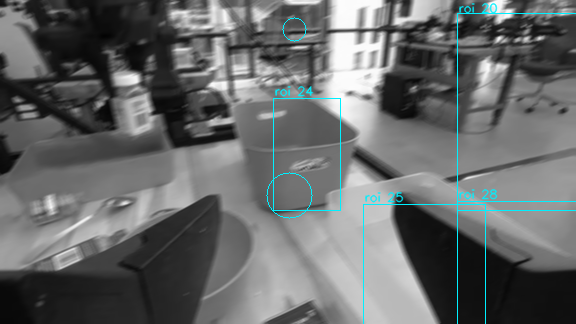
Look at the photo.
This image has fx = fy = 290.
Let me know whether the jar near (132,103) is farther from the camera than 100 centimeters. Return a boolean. false
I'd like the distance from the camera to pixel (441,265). 8.1 centimeters
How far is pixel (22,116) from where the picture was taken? 153.1 centimeters
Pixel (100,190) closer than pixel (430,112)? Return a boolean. true
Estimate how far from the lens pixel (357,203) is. 41.5 centimeters
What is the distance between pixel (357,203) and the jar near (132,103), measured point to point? 39.1 centimeters
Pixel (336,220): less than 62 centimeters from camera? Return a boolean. true
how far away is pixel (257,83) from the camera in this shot 520.9 centimeters
